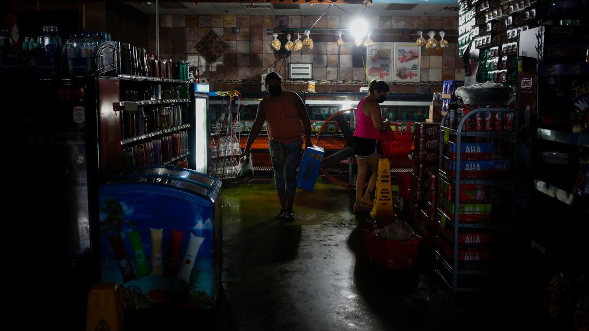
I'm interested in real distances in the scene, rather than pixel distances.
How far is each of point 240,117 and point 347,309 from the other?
683cm

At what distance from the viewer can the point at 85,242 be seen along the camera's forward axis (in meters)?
4.31

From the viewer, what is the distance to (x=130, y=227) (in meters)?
3.57

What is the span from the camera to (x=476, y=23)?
5586 millimetres

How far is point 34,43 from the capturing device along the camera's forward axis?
4336mm

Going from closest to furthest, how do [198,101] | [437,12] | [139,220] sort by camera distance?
1. [139,220]
2. [198,101]
3. [437,12]

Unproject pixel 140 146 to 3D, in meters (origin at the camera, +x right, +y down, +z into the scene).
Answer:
(-1.74, -0.22, 5.64)

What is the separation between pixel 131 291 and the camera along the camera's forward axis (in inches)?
143

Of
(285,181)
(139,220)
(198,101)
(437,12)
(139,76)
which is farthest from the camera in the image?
(437,12)

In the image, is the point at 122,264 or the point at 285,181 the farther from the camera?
the point at 285,181

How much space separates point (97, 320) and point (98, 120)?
1660 millimetres

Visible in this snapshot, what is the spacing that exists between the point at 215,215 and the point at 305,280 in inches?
45.0

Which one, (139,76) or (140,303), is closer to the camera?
(140,303)

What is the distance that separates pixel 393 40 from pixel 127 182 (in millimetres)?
10790

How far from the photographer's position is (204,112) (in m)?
8.37

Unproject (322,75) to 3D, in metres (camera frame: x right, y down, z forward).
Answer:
(0.76, -2.42, 13.38)

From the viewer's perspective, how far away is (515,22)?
4633mm

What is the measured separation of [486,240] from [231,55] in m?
10.5

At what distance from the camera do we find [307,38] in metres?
11.1

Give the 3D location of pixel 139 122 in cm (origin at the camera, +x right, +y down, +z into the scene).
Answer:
(-173, -48, 559)

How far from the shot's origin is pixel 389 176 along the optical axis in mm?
6180

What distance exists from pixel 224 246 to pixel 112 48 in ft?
7.55
